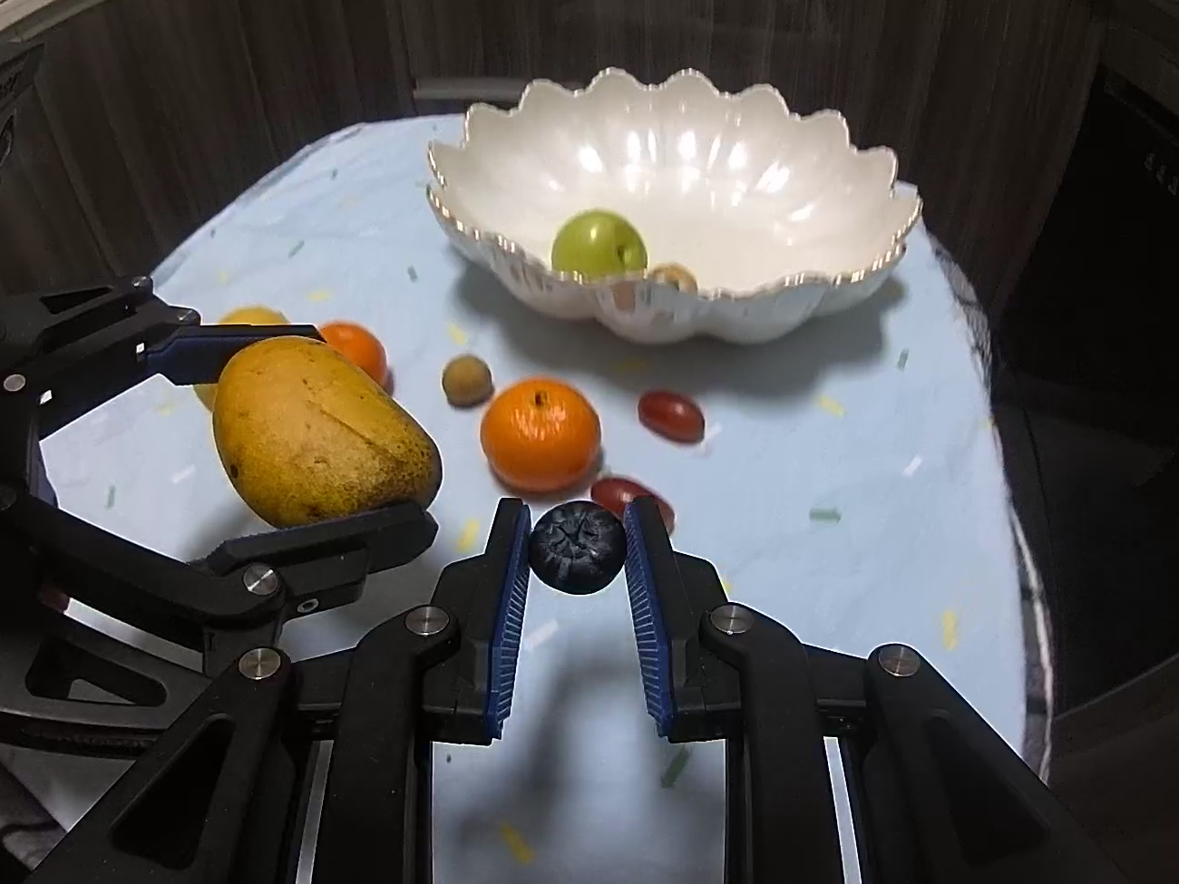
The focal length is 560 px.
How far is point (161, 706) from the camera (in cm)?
6.2
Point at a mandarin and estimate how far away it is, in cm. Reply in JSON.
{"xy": [540, 436], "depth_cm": 20.6}
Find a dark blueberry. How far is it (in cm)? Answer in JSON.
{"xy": [576, 547], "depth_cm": 11.2}
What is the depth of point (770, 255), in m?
0.327
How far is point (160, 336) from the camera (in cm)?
13.2
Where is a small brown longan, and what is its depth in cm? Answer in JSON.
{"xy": [467, 379], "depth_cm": 24.9}
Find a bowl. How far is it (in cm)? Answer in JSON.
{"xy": [794, 196], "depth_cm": 35.1}
